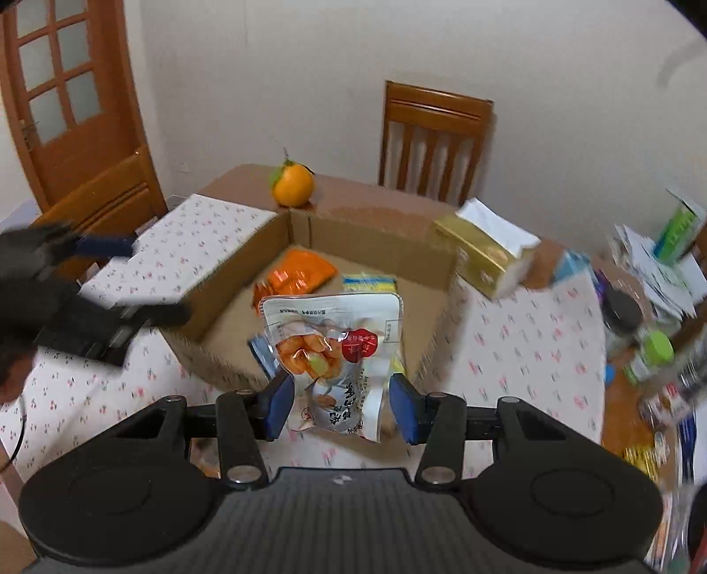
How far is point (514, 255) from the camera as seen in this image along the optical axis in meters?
0.41

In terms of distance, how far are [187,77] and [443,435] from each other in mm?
1928

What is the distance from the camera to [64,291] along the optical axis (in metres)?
0.13

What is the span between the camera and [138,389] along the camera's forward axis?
330mm

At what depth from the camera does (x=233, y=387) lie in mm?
301

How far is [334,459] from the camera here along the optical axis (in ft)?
0.95

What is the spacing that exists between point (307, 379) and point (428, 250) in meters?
0.30

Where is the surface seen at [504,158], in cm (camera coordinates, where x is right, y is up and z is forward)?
(60.2, 53.3, 102.6)

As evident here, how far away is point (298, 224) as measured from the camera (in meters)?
0.46

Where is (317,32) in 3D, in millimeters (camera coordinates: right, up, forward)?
(-93, 1048, 958)

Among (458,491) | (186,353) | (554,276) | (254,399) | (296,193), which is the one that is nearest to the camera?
(458,491)

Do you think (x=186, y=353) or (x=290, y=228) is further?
(x=290, y=228)

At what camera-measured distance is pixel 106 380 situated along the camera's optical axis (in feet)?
1.09

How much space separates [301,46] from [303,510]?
1.45 metres

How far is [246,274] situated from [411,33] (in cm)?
106.6

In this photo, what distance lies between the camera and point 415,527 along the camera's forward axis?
43 mm

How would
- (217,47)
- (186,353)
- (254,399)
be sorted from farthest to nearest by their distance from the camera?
(217,47) > (186,353) > (254,399)

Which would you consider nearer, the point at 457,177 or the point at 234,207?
the point at 234,207

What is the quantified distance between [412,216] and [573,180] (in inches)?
34.09

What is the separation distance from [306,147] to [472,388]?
1330mm

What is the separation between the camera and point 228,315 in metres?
0.39

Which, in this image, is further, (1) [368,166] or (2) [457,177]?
(1) [368,166]

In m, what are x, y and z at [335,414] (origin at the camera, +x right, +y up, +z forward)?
(-0.003, -0.049, 0.138)
